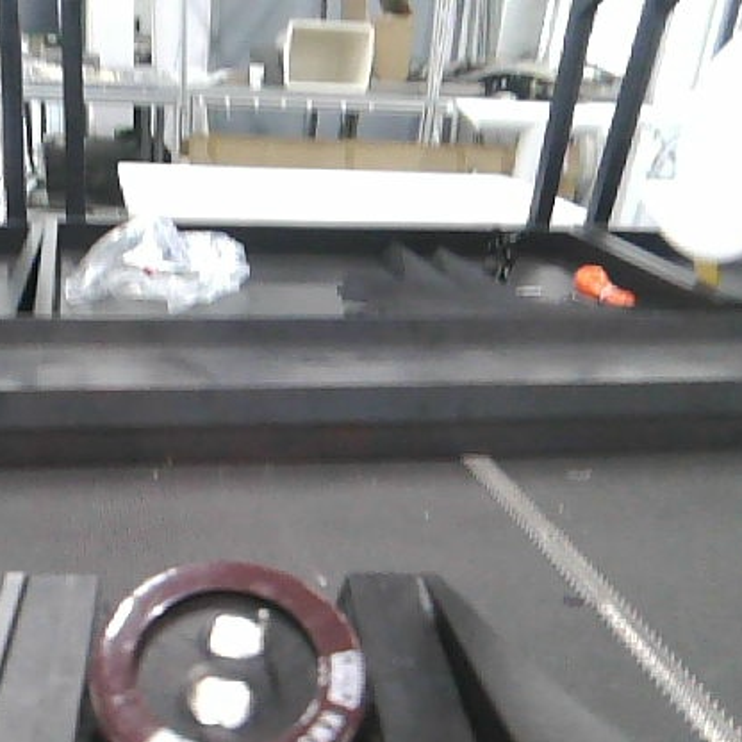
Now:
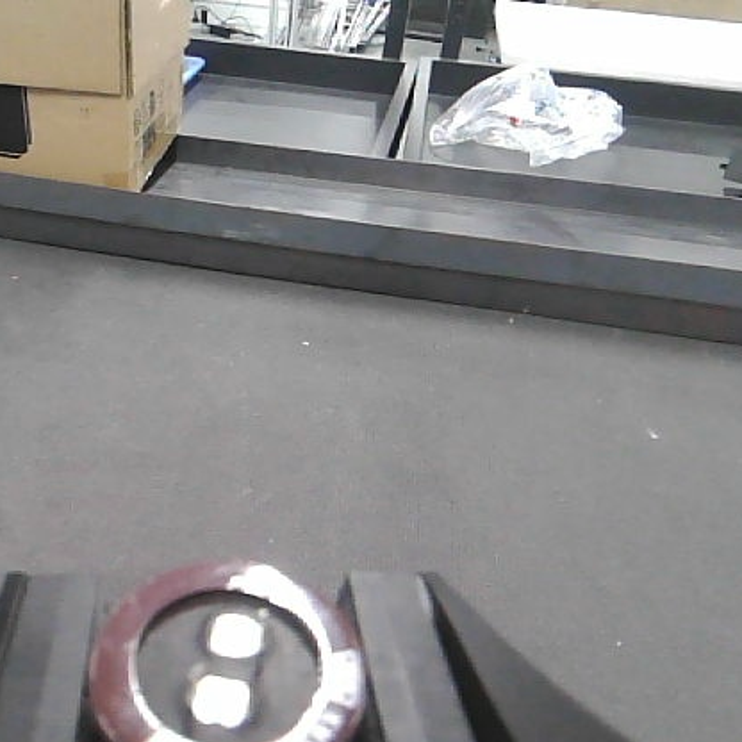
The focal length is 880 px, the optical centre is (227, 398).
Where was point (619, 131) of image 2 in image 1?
[245, 269]
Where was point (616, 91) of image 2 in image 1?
[236, 233]
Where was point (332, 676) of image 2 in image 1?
moved
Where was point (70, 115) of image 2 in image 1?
out of view
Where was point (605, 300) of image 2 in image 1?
[248, 436]
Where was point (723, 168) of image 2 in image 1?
[340, 292]
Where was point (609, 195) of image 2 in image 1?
[238, 328]
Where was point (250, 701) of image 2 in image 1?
moved
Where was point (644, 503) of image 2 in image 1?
hidden
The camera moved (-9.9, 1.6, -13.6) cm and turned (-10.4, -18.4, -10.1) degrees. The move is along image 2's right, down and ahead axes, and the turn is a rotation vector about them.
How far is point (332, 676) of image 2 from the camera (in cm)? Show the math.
Match in image 1: it moved, so can't triangulate
Depth by eye ~ 9.3 cm
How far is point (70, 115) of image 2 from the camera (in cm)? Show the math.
Match in image 1: out of view, so can't triangulate
Depth by eye ~ 87.0 cm
